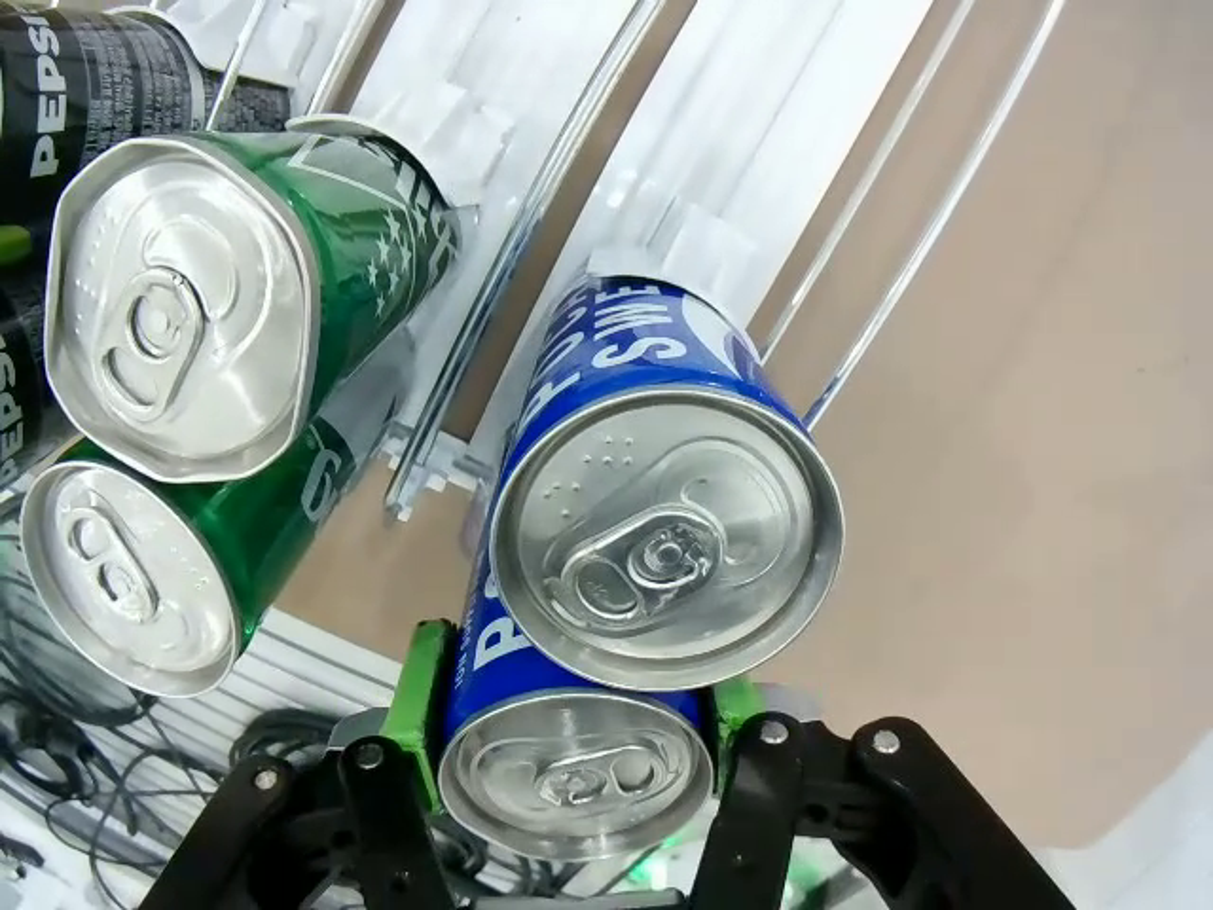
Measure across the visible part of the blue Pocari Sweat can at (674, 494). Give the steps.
Physical size ≈ 4.6 cm
Edge pixels: (512, 443), (840, 548)
Apparent size = √((840 − 512)² + (548 − 443)²) = 344 px
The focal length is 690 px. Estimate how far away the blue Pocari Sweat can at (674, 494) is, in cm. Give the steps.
Depth = focal length × physical size ÷ apparent size = 690 × 4.6 ÷ 344 = 9.2 cm
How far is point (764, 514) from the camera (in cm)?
8.9
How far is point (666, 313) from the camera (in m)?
0.116
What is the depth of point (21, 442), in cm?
10.8
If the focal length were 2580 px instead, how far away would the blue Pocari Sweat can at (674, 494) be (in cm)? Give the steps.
Depth = focal length × physical size ÷ apparent size = 2580 × 4.6 ÷ 344 = 34.5 cm
